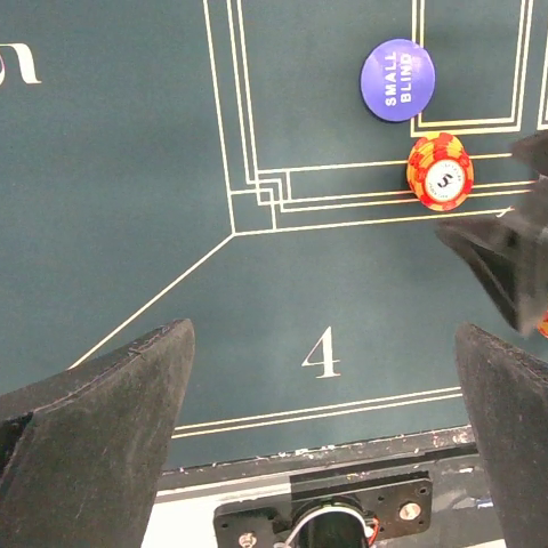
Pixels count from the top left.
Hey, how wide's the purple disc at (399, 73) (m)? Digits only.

0.047

